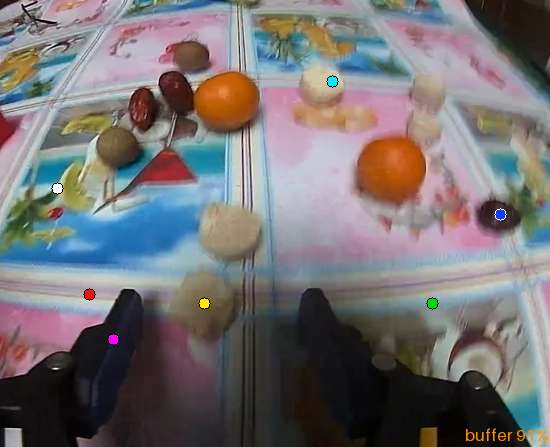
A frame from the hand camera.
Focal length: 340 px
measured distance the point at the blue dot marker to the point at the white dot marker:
22.6cm
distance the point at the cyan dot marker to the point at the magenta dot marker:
17.3cm
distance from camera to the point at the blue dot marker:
14.0cm
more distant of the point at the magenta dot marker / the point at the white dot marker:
the point at the white dot marker
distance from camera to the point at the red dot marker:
11.9cm
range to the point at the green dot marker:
12.7cm
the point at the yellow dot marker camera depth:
10.9cm
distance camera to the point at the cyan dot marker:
18.4cm
